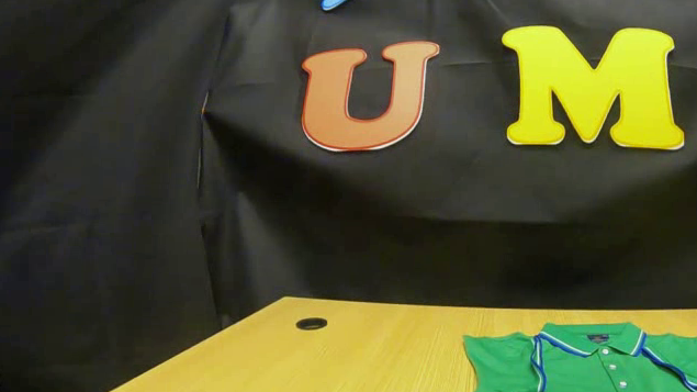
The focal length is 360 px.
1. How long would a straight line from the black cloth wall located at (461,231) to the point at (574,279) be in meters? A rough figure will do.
0.24 m
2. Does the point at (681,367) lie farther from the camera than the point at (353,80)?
no
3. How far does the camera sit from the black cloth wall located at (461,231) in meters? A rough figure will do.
0.62 m
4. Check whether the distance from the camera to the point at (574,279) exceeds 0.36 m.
yes
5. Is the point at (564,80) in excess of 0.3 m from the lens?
yes
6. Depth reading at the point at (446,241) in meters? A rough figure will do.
0.63 m
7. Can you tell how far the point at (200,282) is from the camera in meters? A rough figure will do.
0.81 m
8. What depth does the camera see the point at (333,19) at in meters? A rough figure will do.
0.73 m
